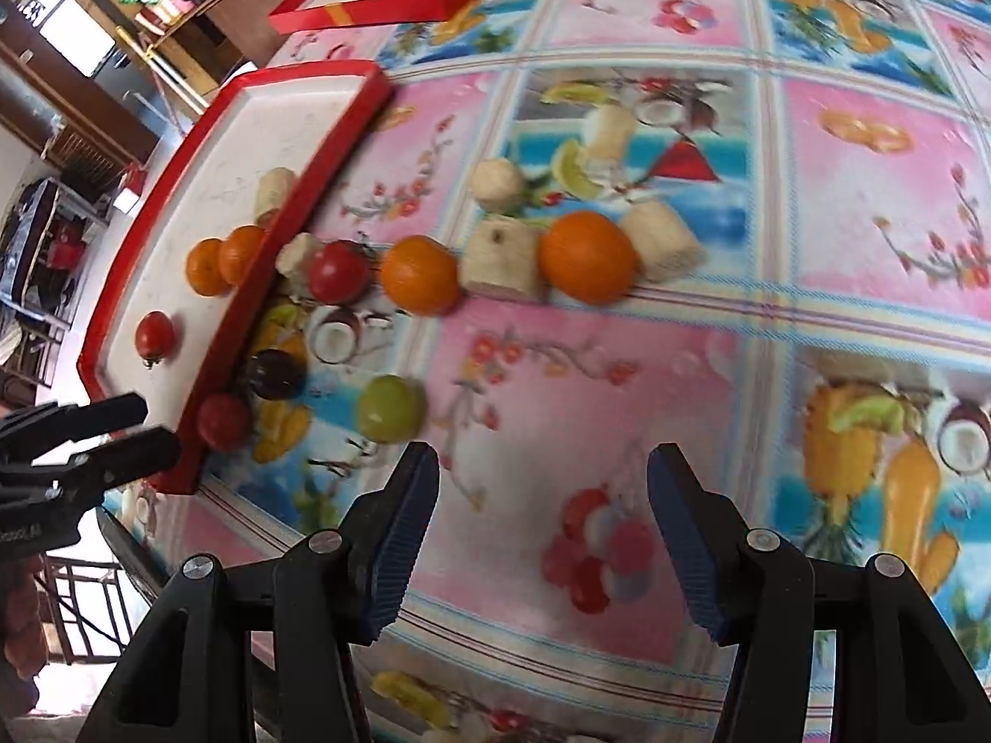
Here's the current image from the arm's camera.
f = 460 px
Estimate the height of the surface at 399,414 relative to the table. 1.7 cm
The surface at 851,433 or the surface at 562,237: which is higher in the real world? the surface at 562,237
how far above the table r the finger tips 3.8 cm
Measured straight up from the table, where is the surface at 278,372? 1.7 cm
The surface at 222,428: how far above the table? 2.2 cm
